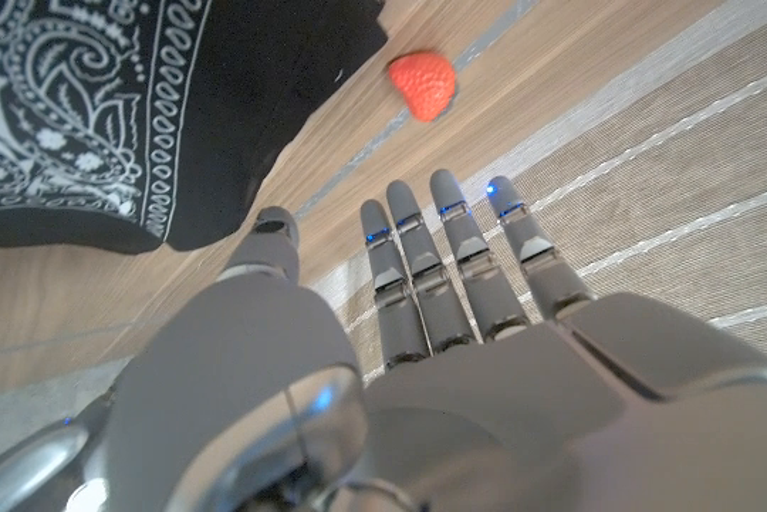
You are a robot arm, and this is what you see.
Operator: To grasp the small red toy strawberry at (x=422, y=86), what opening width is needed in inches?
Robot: 1.6 inches
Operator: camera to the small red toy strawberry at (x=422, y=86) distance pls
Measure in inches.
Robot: 8.9 inches
